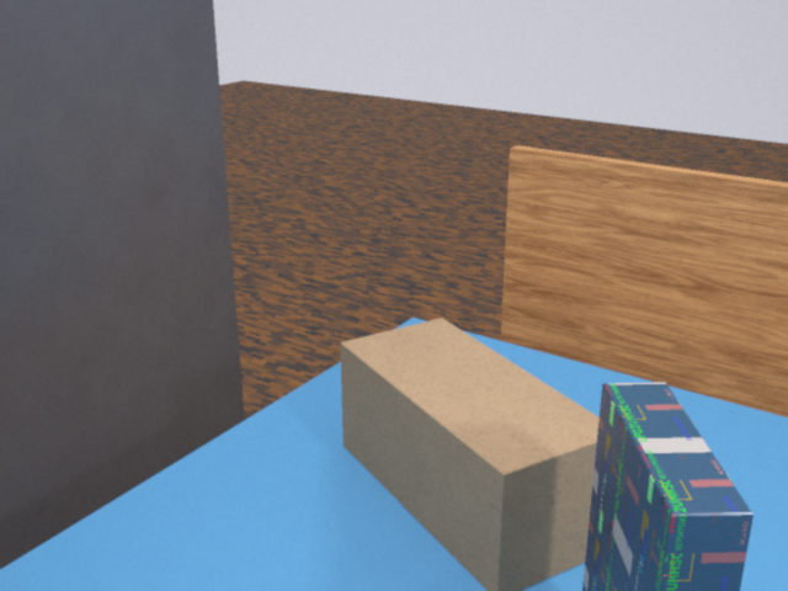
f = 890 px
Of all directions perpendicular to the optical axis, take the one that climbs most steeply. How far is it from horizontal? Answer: about 68°
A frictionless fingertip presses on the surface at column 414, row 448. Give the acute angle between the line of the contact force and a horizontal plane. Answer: about 0°
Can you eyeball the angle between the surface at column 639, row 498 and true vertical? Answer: about 0°
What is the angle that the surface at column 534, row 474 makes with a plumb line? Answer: about 0°
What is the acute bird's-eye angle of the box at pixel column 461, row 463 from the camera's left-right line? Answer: about 60°
